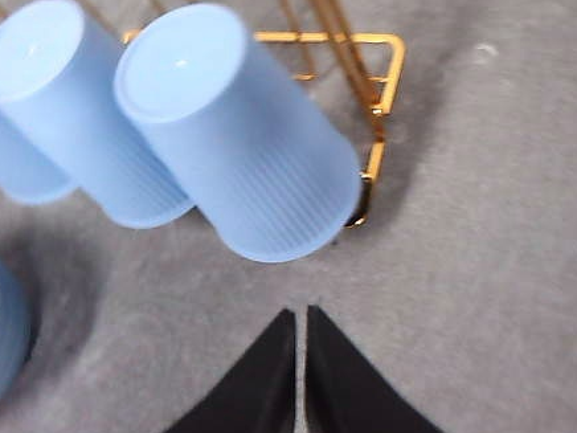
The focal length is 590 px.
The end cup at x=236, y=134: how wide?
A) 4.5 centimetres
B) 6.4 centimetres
B)
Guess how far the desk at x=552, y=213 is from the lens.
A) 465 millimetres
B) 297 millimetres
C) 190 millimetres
B)
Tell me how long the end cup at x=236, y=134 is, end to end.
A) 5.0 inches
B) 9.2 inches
A)
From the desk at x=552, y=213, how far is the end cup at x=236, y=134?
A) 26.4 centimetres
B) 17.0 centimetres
B)
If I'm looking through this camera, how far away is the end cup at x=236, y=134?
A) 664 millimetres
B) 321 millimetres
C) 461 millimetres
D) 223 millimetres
D)
